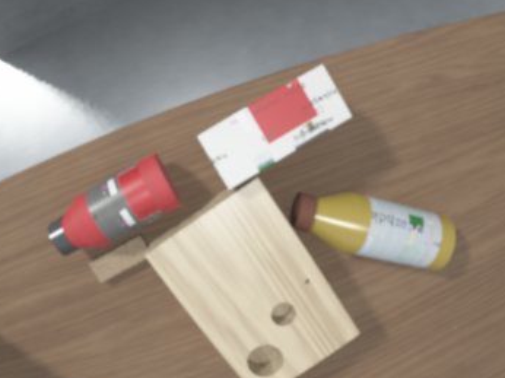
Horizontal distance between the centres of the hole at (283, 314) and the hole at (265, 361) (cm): 4
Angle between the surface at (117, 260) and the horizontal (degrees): 1
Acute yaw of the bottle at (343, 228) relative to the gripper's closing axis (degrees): 14
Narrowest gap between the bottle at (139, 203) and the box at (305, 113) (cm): 3
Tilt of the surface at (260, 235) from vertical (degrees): 90
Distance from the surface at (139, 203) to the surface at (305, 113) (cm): 13
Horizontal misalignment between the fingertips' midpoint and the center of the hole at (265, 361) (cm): 9
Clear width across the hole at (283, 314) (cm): 2
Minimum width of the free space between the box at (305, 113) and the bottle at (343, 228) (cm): 4
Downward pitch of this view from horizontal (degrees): 81
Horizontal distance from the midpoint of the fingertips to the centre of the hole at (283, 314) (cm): 7
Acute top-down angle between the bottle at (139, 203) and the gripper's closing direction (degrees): 27
